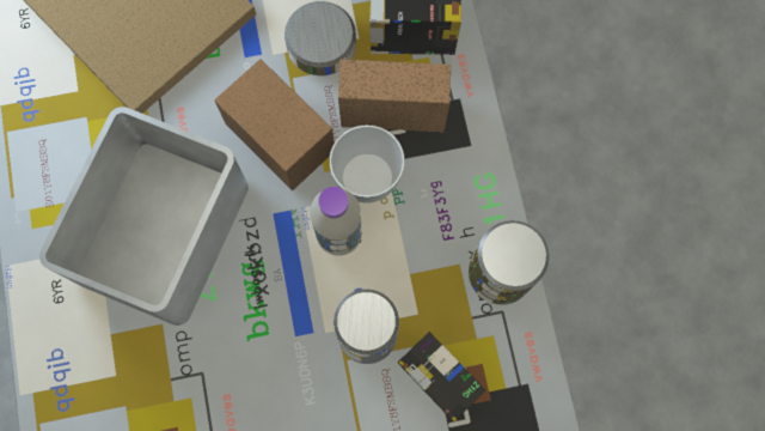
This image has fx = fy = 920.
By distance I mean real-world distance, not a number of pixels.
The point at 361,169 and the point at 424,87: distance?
5 inches
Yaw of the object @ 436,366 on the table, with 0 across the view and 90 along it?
46 deg
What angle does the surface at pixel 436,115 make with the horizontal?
90 deg
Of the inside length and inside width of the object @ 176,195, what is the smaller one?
5 inches
